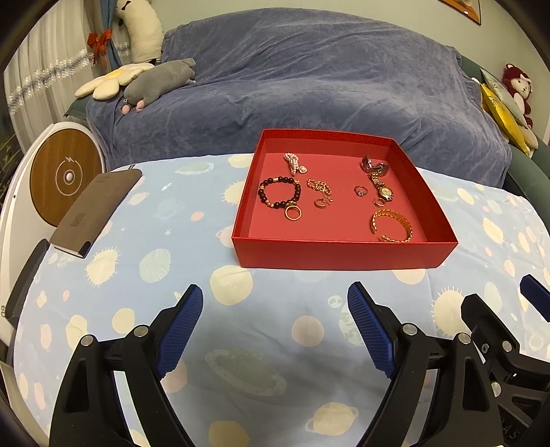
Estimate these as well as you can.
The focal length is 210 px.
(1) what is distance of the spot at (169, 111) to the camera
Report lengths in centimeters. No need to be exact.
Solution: 70 centimeters
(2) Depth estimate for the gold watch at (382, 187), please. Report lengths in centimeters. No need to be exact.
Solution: 29 centimeters
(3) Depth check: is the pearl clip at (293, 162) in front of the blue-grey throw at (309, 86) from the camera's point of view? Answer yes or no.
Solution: yes
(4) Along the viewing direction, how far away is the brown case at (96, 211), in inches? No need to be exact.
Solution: 11 inches
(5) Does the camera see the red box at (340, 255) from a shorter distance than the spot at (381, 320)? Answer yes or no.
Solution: no
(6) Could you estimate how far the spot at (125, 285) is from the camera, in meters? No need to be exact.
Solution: 0.21 meters
